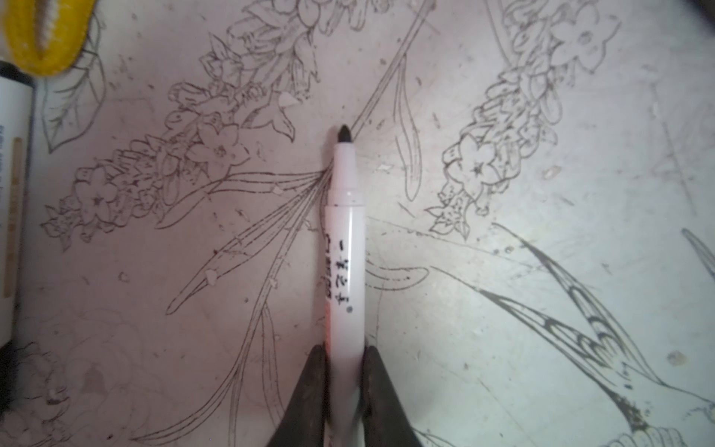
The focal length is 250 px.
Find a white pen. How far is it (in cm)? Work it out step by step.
Pixel: (346, 200)
Endpoints: (327, 286), (364, 286)
Size in the image = 364 - 327 = 37 px
Actual size ≈ 1.3 cm
Depth = focal length × actual size / size in the image = 250 × 1.3 / 37 = 8.8 cm
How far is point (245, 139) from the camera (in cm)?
9.3
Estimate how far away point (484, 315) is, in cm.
9.2
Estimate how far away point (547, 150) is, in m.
0.09
